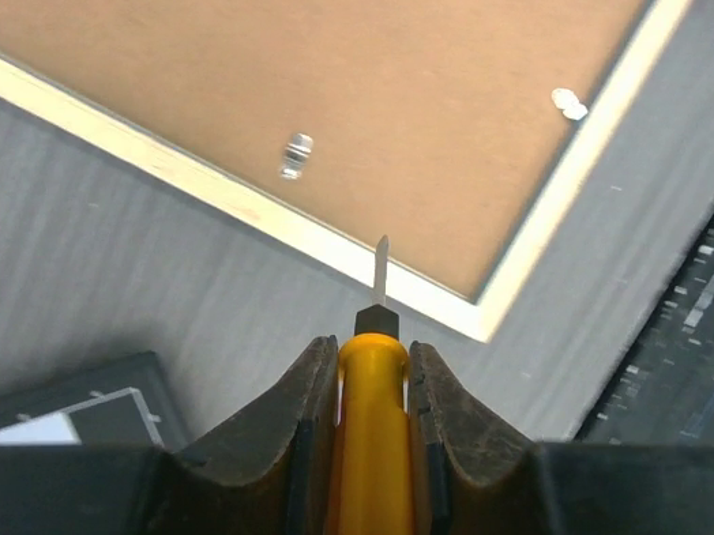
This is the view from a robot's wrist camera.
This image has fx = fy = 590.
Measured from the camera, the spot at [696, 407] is 35.0 centimetres away.
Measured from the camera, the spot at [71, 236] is 29.1 centimetres away.
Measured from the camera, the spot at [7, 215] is 28.6 centimetres away.
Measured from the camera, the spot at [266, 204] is 28.2 centimetres away.
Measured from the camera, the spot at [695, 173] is 31.9 centimetres away.
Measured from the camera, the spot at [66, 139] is 28.1 centimetres away.
